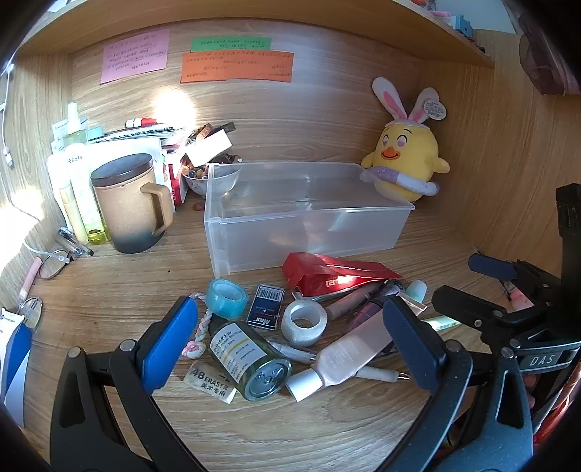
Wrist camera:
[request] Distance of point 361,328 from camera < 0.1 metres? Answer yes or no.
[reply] No.
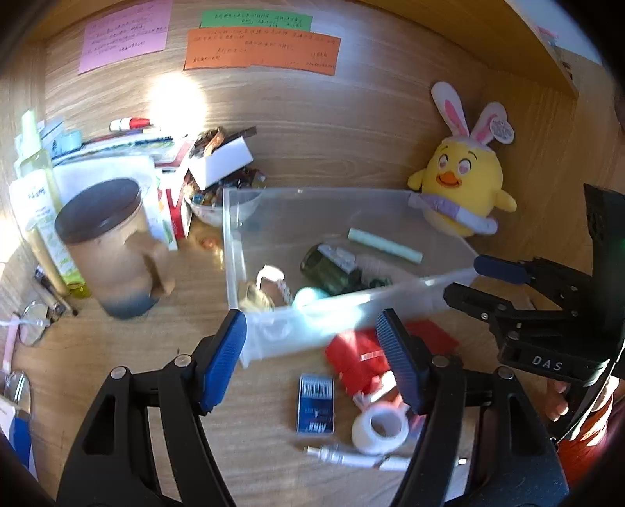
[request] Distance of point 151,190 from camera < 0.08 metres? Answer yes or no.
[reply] No.
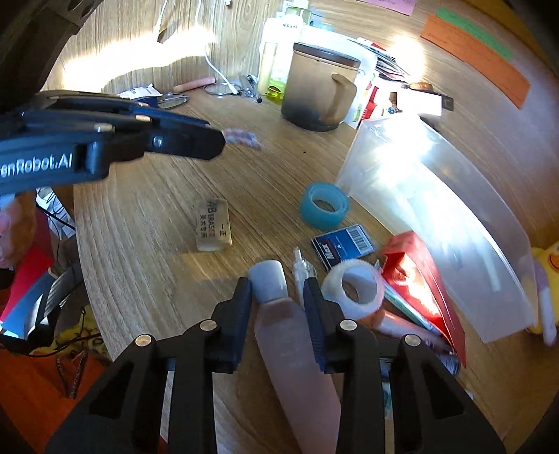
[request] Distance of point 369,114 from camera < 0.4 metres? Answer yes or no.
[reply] Yes.
